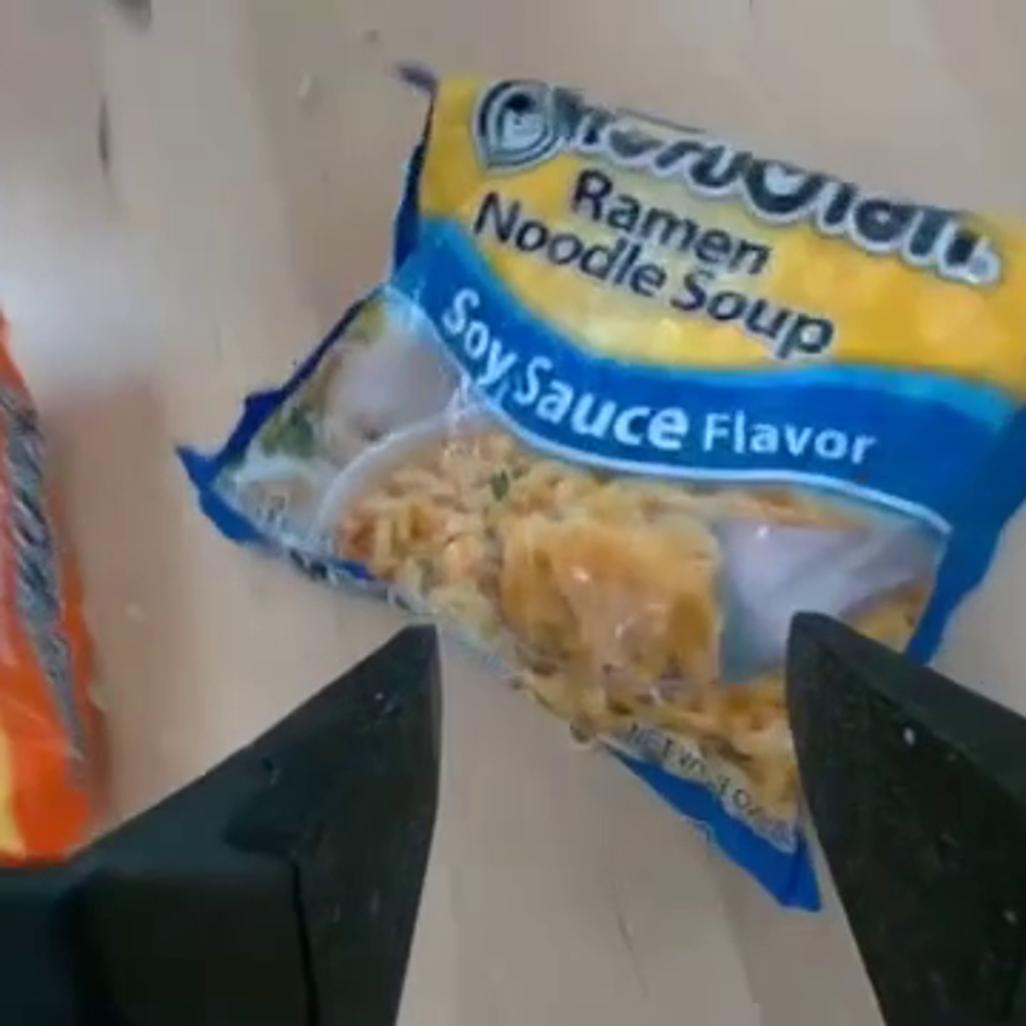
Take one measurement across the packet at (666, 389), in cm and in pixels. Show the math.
Physical size ~ 12.4 cm
Edges: (397, 236), (981, 569)
Size in pixels = sqrt((981 - 397)**2 + (569 - 236)**2) = 672 px
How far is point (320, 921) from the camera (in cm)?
6.3
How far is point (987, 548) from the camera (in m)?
0.144
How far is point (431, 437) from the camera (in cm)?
16.9
